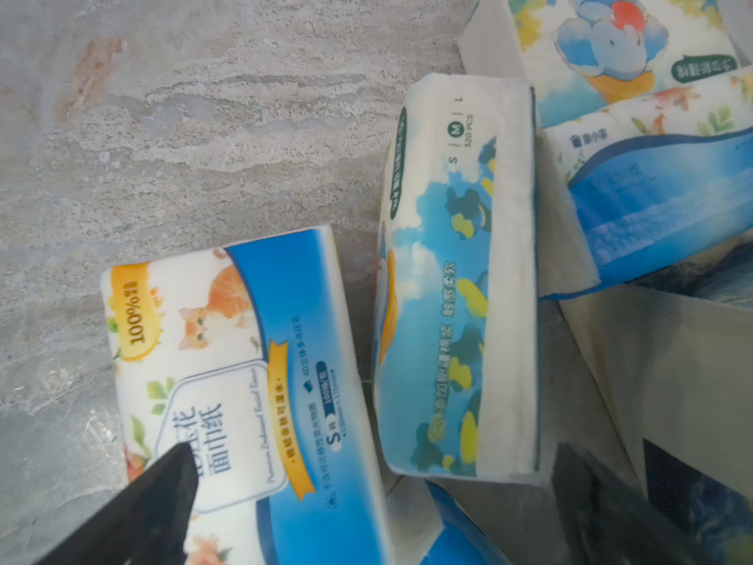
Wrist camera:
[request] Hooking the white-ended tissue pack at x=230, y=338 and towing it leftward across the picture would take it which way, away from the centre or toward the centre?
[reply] away from the centre
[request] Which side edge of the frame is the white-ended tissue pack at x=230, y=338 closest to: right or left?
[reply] left
